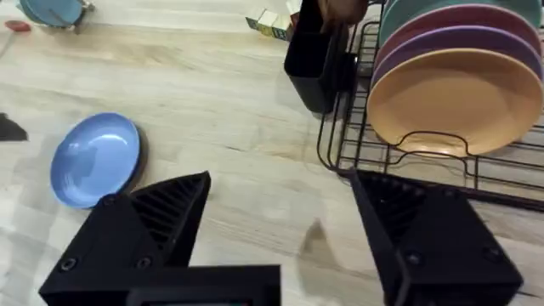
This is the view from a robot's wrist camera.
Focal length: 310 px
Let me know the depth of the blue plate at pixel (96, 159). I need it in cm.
57 cm
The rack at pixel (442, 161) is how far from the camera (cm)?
43 cm
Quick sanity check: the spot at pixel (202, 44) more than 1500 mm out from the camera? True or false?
False
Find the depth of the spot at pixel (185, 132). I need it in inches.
21 in
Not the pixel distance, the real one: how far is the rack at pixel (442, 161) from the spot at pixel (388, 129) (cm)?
9 cm
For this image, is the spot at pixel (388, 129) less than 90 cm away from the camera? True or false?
True
